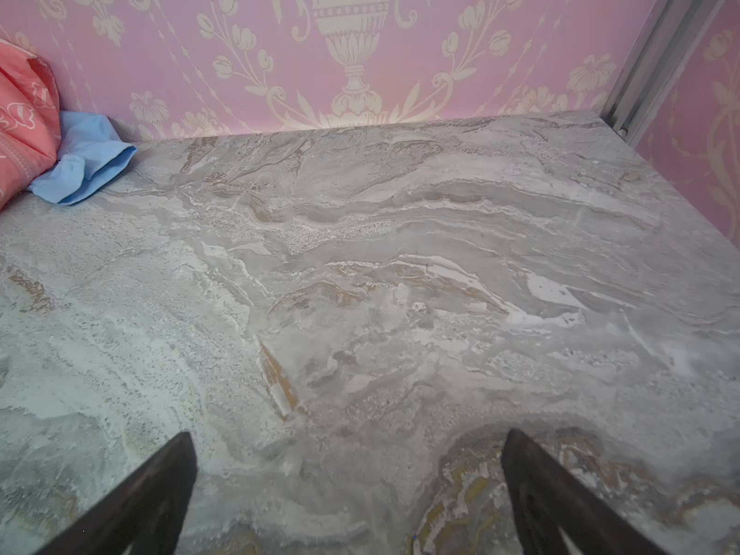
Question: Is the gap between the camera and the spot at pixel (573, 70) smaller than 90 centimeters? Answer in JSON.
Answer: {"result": true}

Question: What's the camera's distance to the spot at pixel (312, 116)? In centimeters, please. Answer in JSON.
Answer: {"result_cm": 40.3}

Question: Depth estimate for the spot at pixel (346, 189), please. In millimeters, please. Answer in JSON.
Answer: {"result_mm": 301}

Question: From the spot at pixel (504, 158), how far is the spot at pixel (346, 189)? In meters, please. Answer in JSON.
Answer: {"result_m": 0.162}

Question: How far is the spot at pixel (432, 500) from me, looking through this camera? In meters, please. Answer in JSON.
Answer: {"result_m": 0.150}

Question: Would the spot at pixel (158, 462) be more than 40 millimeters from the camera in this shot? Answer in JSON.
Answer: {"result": true}

